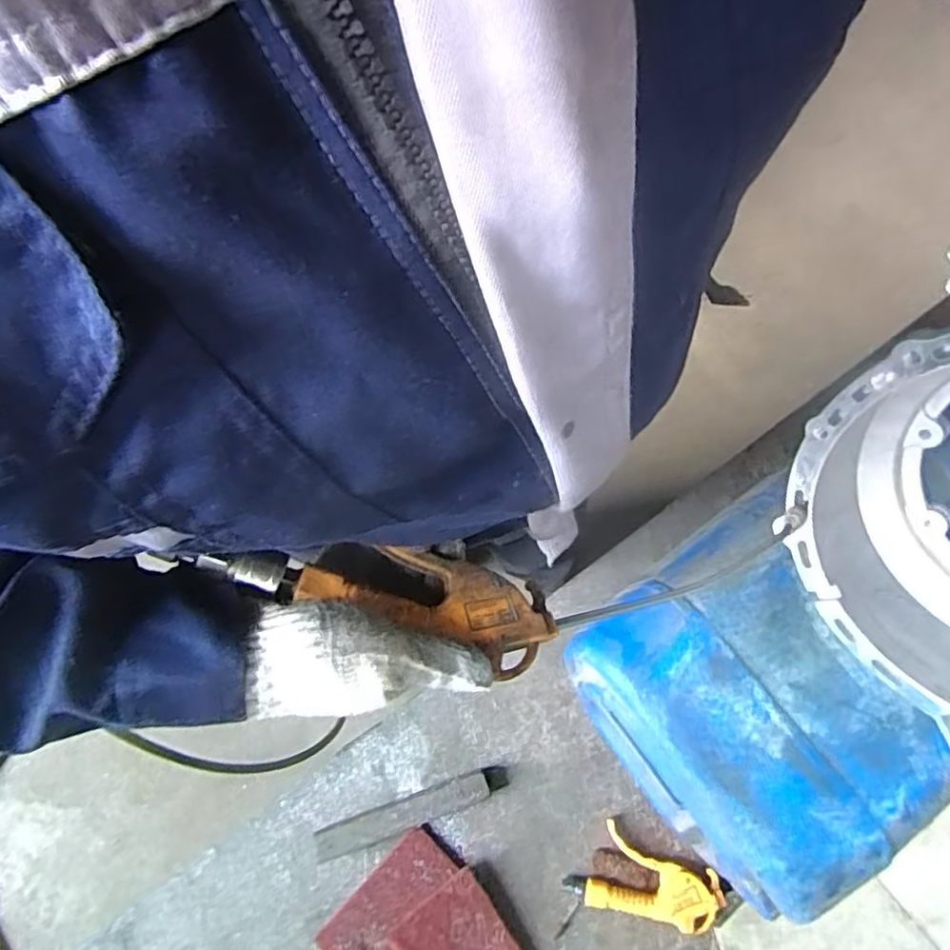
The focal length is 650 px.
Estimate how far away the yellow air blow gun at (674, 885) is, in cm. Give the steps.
Endpoints: (606, 829), (729, 894)
Physical span: about 14.6 cm
Span in pixels = sqrt((729 - 606)^2 + (894 - 829)^2) = 139 px
Depth = focal length * physical span / span in pixels = 650 * 14.6 / 139 = 68.3 cm
